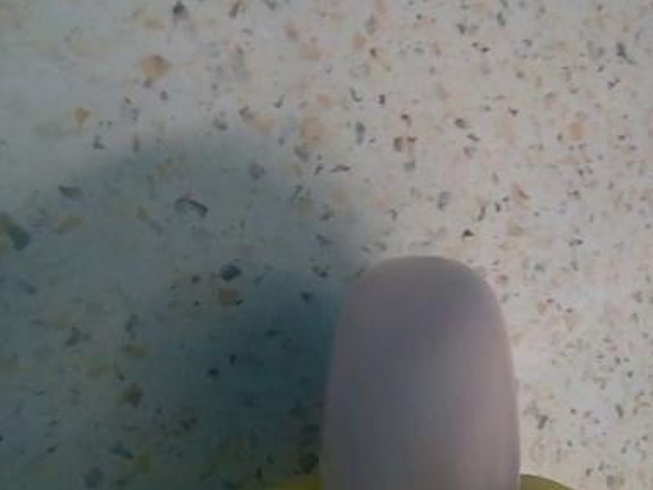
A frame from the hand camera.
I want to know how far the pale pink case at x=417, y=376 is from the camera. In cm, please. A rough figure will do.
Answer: about 6 centimeters
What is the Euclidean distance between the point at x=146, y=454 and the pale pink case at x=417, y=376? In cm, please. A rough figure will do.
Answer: about 5 centimeters
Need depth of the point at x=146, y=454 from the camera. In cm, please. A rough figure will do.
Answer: about 9 centimeters
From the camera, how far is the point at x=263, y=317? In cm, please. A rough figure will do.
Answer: about 10 centimeters
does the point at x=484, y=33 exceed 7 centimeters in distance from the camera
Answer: yes
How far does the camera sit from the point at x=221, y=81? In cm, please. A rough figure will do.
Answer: about 10 centimeters
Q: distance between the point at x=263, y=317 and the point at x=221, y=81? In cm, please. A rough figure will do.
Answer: about 3 centimeters
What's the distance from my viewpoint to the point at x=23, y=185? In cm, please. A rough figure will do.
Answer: about 9 centimeters
